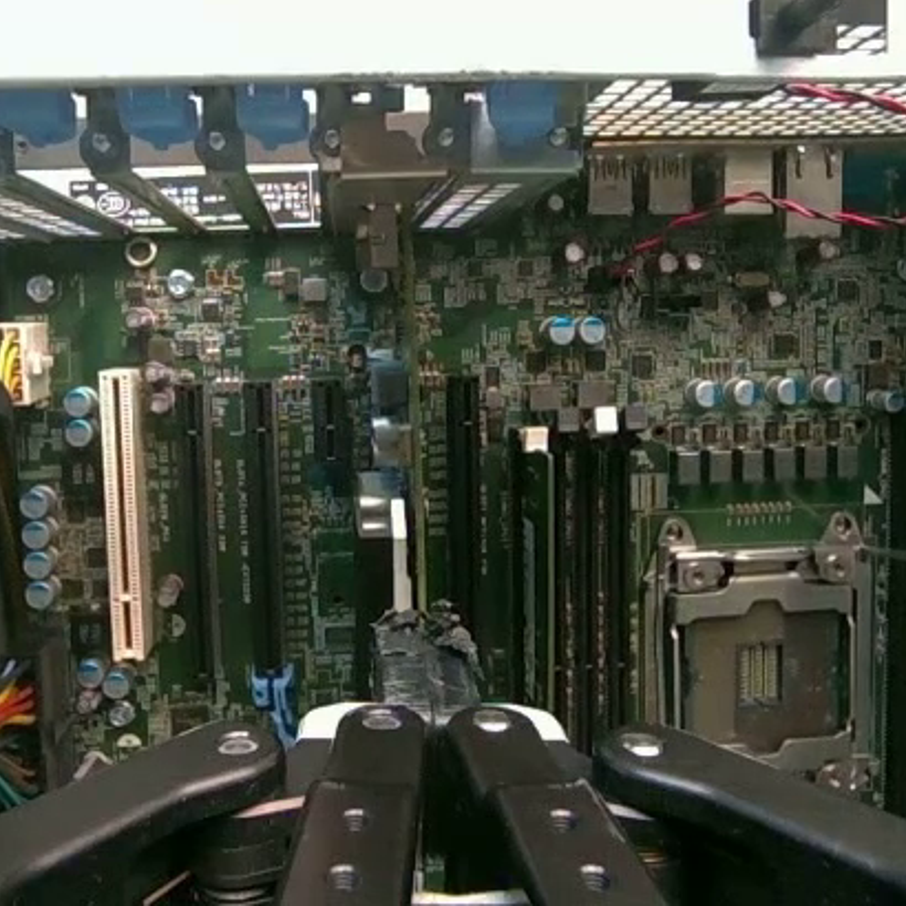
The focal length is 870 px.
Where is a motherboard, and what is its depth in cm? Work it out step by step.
Position in the image: (628, 451)
Edge pixels: (19, 452), (892, 477)
Size in pixels = sqrt((892 - 19)**2 + (477 - 452)**2) = 873 px
Real size ~ 27.5 cm
Depth = focal length * real size / size in pixels = 870 * 27.5 / 873 = 27.4 cm
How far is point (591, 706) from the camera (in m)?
0.275
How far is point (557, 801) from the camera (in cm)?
8.9
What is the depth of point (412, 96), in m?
0.156
